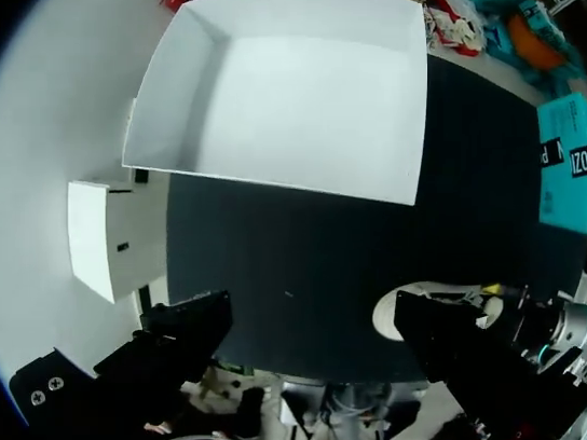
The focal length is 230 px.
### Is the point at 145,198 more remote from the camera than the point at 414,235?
yes

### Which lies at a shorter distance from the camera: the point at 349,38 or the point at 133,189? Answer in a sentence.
Of the point at 349,38 and the point at 133,189, the camera is closer to the point at 349,38.

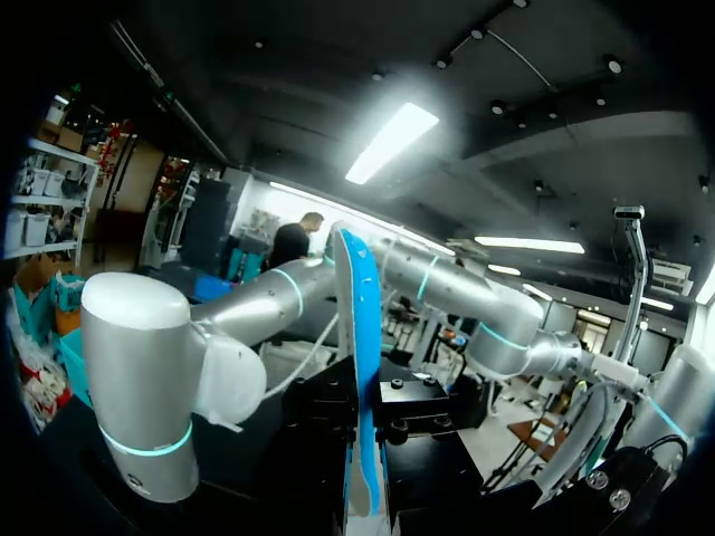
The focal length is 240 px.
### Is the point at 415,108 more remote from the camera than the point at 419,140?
no

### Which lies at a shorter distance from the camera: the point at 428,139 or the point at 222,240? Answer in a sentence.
Of the point at 428,139 and the point at 222,240, the camera is closer to the point at 222,240.

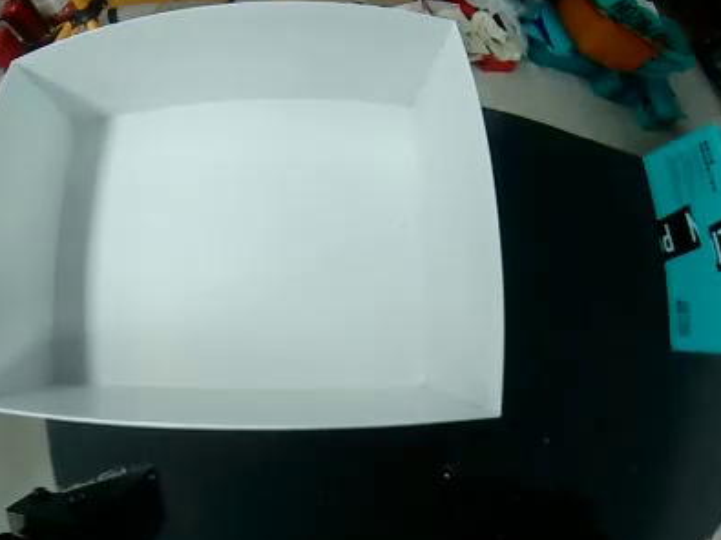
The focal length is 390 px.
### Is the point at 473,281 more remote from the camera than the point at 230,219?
no

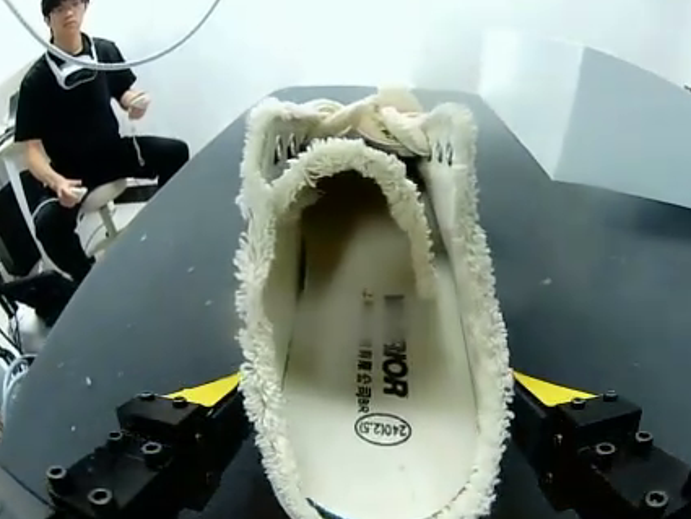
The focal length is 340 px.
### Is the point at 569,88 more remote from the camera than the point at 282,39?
no

